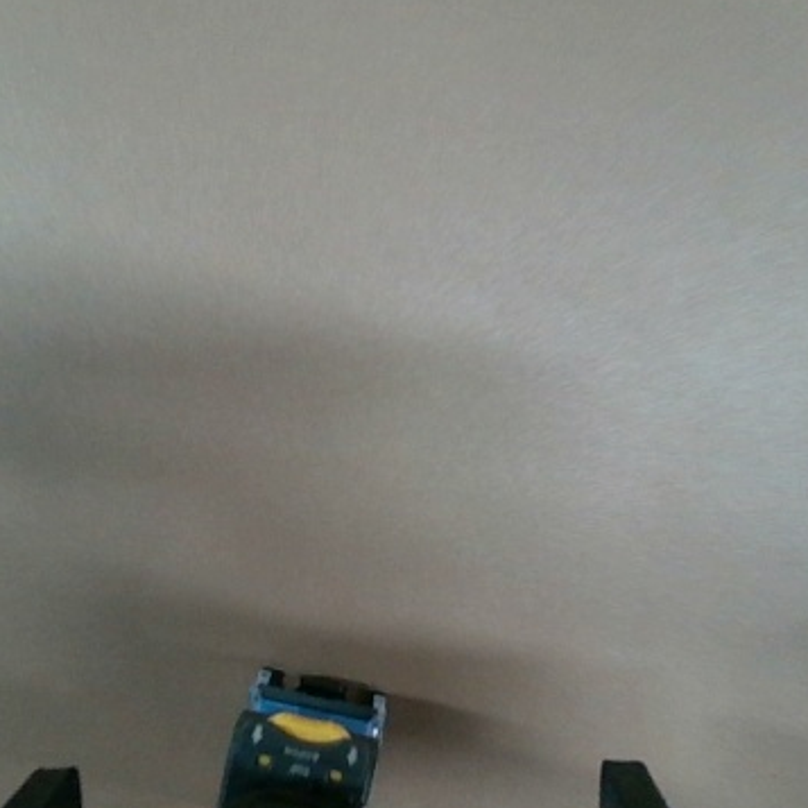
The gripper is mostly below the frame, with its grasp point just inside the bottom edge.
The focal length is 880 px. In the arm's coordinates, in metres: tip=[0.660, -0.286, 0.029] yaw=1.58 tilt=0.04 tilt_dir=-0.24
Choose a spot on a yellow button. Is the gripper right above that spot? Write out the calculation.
Yellow button: pixel (315, 732)
Spot straight below the gripper: (345, 785)
Gap right in the image ≈ -0.006 m
Gap up in the image ≈ 0.008 m
Image right, in the arm's axes = (cos(yaw), sin(yaw)) = (cos(1.58), sin(1.58)) = (-0.009, 1.000)
Image up, in the arm's axes = (-sin(yaw), cos(yaw)) = (-1.000, -0.009)
Move = gap right × image right + gap up × image up = -0.006 × (-0.009, 1.000) + 0.008 × (-1.000, -0.009) = (-0.008, -0.006) m
Target = tip + move = (0.660, -0.286) + (-0.008, -0.006) = (0.652, -0.292) m
Length of the move = √((-0.008)² + (-0.006)²) = 0.010 m
Lined up (within 0.02 m)? 0.010 < 0.02, so yes
